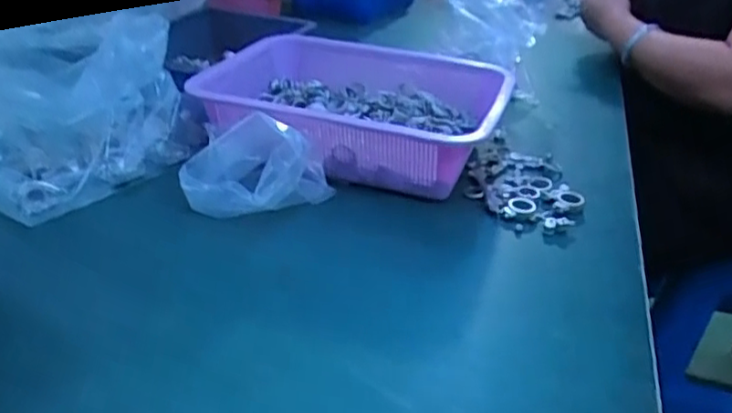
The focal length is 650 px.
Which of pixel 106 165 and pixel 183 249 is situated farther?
pixel 106 165

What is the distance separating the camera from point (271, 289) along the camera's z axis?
0.507 m

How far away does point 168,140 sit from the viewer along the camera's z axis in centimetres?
66.3

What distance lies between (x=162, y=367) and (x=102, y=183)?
0.884ft

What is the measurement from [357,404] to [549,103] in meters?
0.457

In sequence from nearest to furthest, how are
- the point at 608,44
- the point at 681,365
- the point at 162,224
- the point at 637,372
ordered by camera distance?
the point at 637,372
the point at 162,224
the point at 608,44
the point at 681,365

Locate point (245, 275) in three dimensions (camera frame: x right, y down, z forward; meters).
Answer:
(-0.095, 0.055, 0.514)

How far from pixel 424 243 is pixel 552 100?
0.281m

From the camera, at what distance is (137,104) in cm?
66.8

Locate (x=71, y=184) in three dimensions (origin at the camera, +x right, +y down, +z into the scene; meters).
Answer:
(-0.282, -0.021, 0.622)

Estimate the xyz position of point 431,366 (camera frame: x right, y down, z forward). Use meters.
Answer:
(0.043, 0.107, 0.432)

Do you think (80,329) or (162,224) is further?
(162,224)

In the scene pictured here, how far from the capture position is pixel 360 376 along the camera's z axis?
421 millimetres

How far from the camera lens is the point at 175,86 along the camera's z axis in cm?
67.7

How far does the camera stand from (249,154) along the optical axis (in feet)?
2.043

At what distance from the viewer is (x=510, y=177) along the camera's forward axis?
616 mm

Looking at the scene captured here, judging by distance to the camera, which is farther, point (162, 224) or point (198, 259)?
point (162, 224)

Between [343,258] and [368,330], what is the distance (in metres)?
0.097

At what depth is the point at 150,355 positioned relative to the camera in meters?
0.425

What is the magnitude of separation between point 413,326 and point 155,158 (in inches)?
13.44

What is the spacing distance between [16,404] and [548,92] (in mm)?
593

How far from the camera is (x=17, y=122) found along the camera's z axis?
60.9 centimetres

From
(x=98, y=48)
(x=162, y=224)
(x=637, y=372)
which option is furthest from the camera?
(x=98, y=48)
